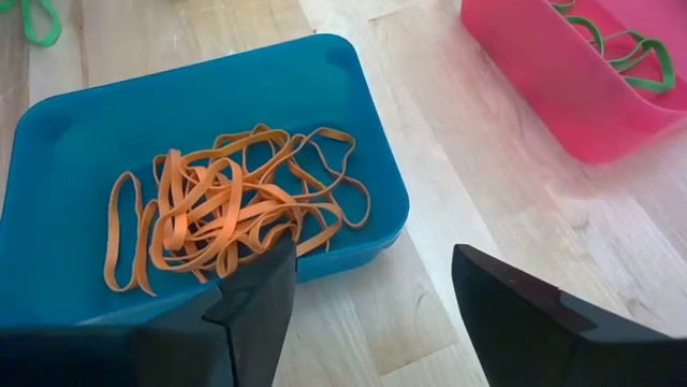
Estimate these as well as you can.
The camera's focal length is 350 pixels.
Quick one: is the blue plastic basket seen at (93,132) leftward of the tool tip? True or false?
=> true
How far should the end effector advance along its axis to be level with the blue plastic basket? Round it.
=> ~0.11 m
